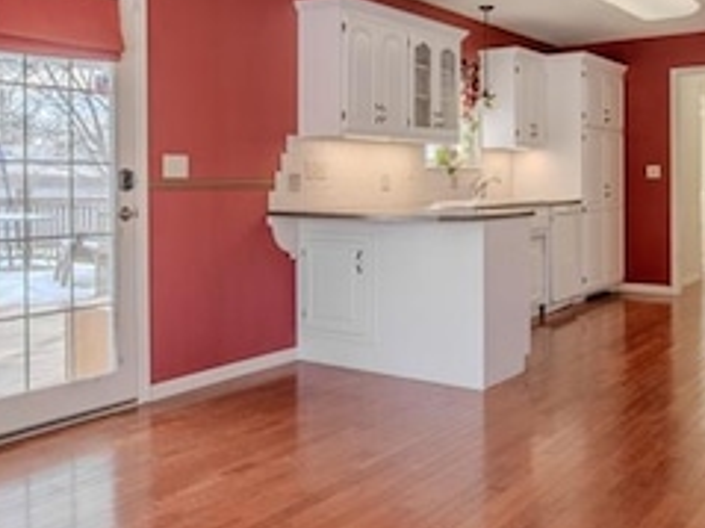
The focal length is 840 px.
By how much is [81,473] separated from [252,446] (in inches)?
28.9

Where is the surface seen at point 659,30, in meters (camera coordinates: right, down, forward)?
(2.95, -2.28, 8.10)

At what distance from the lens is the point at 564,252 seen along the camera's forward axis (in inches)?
294

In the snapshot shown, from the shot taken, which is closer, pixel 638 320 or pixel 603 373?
pixel 603 373

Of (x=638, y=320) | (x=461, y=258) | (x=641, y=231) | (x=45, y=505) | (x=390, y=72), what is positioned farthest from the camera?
(x=641, y=231)

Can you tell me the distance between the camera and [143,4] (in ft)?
13.9

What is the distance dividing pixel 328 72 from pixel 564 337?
2636 mm

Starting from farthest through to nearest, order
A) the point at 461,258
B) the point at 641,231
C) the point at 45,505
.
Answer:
the point at 641,231 → the point at 461,258 → the point at 45,505

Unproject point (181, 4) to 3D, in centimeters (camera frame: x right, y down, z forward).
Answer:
(-95, -145, 450)

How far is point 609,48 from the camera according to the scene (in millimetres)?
8691

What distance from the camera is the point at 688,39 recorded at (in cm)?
818

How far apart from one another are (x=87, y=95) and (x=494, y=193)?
456 centimetres

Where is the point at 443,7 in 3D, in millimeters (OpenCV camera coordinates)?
(750, -2151, 6863)

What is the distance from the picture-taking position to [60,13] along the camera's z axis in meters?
3.81

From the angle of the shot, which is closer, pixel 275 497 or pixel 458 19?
pixel 275 497

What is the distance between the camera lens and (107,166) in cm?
419

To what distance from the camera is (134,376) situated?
4.39 metres

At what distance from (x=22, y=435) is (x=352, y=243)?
86.4 inches

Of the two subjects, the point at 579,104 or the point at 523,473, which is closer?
the point at 523,473

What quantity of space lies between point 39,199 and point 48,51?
2.27 feet

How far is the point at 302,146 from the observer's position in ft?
18.2

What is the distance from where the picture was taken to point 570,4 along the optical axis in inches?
267

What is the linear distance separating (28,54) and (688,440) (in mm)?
3457
